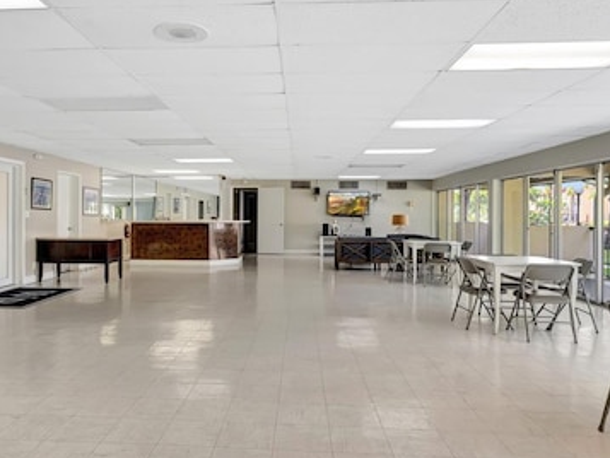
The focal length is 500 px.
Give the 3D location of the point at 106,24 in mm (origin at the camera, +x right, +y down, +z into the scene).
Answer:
(-1226, -1261, 2967)

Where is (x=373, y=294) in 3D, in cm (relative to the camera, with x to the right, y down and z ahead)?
(110, 107, 836)

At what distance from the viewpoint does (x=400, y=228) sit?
16.2 m

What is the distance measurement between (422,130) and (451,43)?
11.8 feet

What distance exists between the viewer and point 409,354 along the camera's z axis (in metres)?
4.71

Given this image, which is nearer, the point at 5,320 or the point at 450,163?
the point at 5,320

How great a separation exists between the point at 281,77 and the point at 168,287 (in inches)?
220

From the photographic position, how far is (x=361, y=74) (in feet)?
13.5

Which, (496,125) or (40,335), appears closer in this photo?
(40,335)

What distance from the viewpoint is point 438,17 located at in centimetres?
297

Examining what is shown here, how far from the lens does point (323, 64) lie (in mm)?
3810

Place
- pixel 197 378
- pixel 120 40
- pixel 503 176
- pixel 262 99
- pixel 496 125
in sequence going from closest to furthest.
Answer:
pixel 120 40 < pixel 197 378 < pixel 262 99 < pixel 496 125 < pixel 503 176

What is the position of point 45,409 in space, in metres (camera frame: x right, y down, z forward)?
(-1.70, 1.17, 3.18)

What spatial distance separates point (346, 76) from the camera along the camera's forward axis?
4154 mm

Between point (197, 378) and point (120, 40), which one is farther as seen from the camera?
point (197, 378)

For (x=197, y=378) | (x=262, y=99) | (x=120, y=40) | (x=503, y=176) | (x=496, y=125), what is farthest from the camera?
(x=503, y=176)

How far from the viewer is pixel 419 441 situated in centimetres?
290

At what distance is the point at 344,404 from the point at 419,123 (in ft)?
13.4

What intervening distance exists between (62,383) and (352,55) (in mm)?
3249

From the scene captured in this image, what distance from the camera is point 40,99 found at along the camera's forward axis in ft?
15.9

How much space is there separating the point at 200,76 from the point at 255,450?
288 cm

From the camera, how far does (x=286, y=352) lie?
4669 mm

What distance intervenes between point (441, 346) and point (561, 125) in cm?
357
